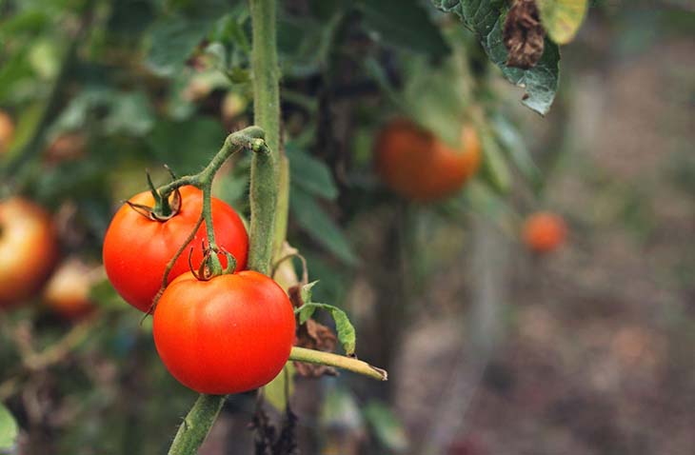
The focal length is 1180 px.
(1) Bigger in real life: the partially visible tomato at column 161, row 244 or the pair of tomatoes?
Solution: The pair of tomatoes is the bigger object.
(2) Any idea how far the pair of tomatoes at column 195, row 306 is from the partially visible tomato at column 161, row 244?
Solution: Close to 4.1 centimeters.
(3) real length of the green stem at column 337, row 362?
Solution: Around 4.6 centimeters, longest side.
